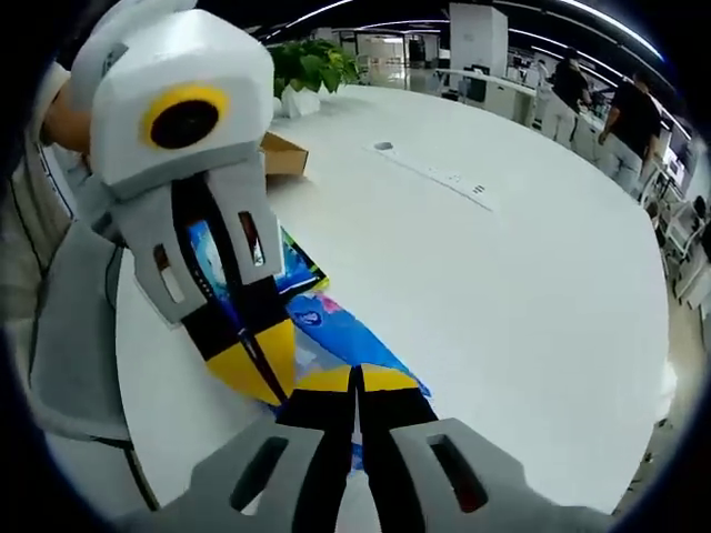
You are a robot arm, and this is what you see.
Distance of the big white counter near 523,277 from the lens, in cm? About 21.2 cm from the camera.
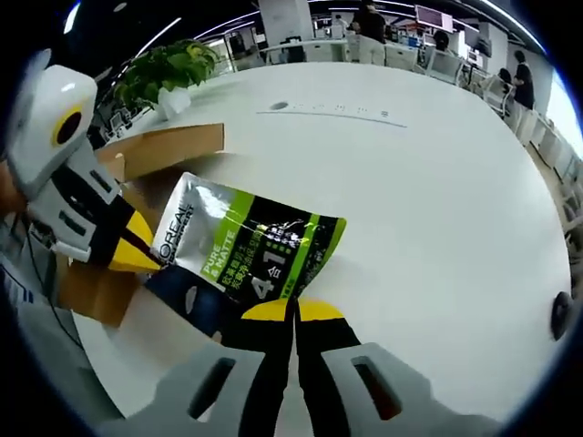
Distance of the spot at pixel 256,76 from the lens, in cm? About 60.7 cm from the camera.
